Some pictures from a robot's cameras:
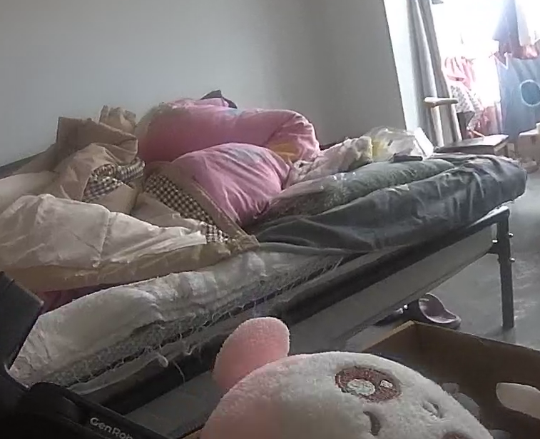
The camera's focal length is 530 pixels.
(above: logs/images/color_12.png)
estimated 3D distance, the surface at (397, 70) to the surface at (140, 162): 2.32 m
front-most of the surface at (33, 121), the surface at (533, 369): The surface at (533, 369)
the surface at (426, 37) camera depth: 3.26 m
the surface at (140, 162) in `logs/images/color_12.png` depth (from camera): 1.26 m
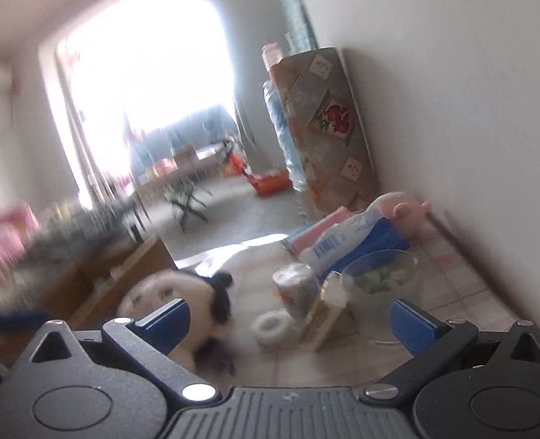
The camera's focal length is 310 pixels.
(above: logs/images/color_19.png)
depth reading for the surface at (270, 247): 0.58 m
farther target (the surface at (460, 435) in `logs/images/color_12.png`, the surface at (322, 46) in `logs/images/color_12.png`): The surface at (322, 46) in `logs/images/color_12.png`
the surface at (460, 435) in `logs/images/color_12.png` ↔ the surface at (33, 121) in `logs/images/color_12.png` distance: 2.76 m
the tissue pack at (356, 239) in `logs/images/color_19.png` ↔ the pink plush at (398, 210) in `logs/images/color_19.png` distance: 0.08 m
